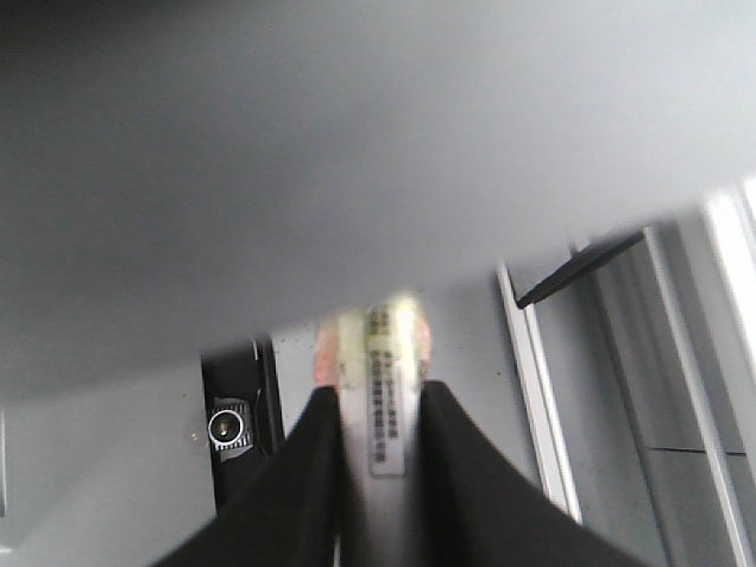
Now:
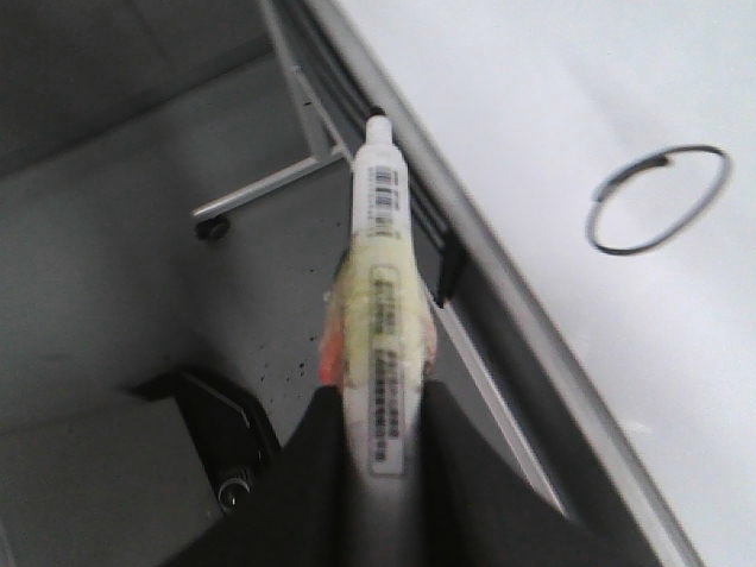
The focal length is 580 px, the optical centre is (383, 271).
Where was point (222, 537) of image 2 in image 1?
on the gripper
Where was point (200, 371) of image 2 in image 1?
hidden
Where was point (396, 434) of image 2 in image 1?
moved
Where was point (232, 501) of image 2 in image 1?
[222, 433]
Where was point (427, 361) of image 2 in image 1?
moved
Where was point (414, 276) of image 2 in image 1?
moved
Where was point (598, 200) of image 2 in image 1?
out of view
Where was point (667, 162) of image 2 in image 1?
out of view
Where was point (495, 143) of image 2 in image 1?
out of view
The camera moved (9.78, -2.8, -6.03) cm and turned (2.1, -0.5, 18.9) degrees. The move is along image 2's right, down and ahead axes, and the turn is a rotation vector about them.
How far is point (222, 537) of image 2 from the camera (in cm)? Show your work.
Same point in image 1: it moves with the camera, so can't triangulate
Estimated depth ≈ 6.7 cm
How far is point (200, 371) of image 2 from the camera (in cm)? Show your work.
Same point in image 1: hidden, so can't triangulate
Estimated depth ≈ 110.3 cm
